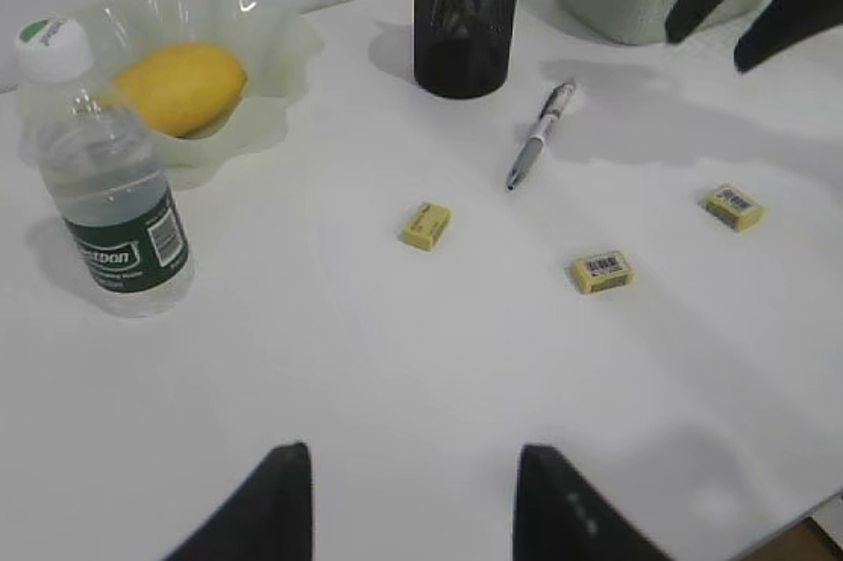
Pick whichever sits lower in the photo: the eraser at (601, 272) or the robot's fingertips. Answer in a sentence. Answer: In the photo, the robot's fingertips appear lower than the eraser at (601, 272).
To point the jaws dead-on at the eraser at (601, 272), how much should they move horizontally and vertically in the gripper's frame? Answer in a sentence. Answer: Move the gripper 12.0 centimetres to the right and 7.4 centimetres down.
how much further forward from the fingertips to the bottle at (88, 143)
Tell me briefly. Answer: The bottle at (88, 143) is 27.2 centimetres ahead.
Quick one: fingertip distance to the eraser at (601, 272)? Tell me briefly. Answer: The fingertips are 35.6 centimetres from the eraser at (601, 272).
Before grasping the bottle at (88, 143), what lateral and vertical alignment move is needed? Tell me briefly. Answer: Shift it 15.6 centimetres to the left and 1.1 centimetres up.
